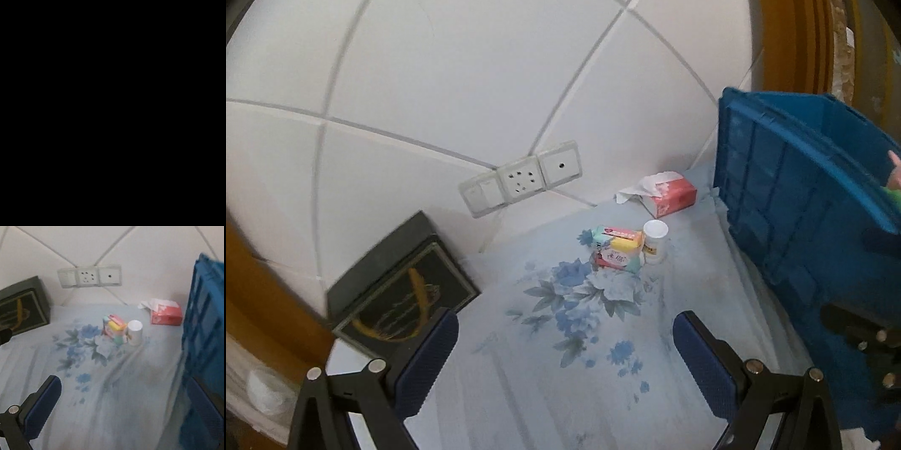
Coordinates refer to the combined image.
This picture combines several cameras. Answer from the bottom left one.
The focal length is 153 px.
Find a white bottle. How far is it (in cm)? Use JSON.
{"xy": [135, 333], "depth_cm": 44.4}
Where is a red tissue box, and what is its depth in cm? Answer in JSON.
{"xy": [166, 313], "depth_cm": 52.4}
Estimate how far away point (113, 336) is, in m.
0.482
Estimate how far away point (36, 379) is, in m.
0.408
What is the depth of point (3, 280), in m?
0.539
